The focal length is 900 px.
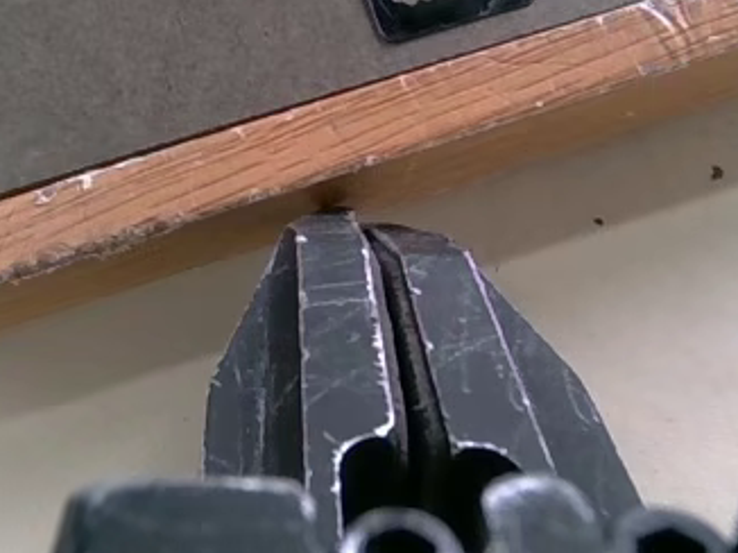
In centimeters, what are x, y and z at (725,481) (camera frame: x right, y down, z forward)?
(4.3, 2.5, 11.3)

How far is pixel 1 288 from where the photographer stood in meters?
0.10

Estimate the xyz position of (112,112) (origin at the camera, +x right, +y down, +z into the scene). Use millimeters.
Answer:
(-30, -19, 102)

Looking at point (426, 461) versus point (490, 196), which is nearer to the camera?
point (426, 461)

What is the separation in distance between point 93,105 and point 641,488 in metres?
0.08

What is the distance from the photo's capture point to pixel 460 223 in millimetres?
124

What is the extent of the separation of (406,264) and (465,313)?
1.1 centimetres

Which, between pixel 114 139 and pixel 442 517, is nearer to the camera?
pixel 442 517

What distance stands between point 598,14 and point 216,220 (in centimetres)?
5.0

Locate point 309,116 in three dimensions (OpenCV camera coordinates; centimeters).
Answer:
(-0.7, -1.8, 10.1)

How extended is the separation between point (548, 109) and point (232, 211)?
0.04m

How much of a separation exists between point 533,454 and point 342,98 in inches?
2.03

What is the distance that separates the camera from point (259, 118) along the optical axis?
0.10 m

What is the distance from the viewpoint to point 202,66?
0.337ft

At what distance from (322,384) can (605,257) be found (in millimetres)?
68

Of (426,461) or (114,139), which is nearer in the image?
(426,461)

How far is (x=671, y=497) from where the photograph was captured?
0.368 ft

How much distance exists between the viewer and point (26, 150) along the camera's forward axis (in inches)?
3.94

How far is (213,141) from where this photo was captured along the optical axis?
10.0 cm

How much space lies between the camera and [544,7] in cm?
10.4

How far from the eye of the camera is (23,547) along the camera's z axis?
0.11m
